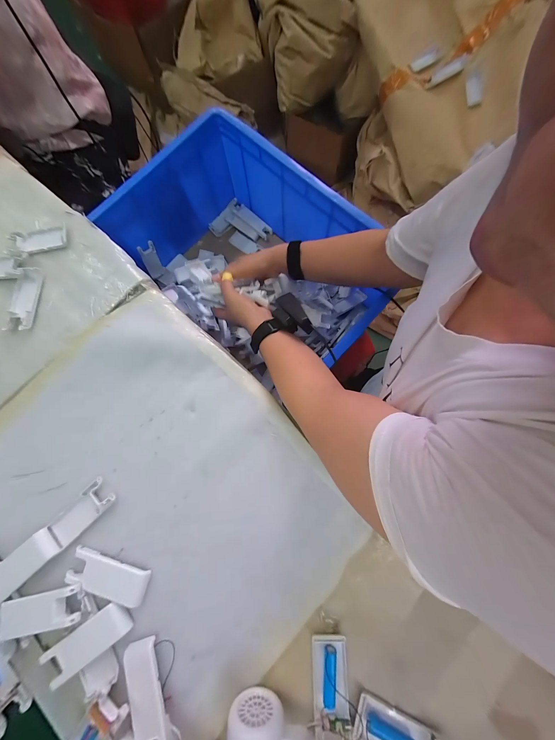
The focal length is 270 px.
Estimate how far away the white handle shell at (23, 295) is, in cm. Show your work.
Endpoints: (33, 267), (18, 330)
True span: about 10.2 cm
Span in pixels = sqrt((33 - 18)^2 + (330 - 267)^2) = 65 px
Distance from the camera = focal length * true span / span in pixels = 270 * 10.2 / 65 = 42.4 cm
